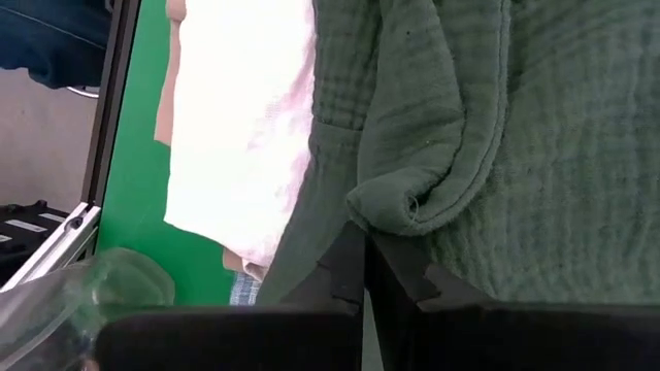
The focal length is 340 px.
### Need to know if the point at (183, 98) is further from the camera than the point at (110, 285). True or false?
False

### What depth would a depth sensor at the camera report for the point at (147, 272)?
Approx. 27.7 cm

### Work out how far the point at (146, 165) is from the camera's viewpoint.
Approx. 27.8 cm

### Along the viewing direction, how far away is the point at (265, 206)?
Approx. 18.6 cm

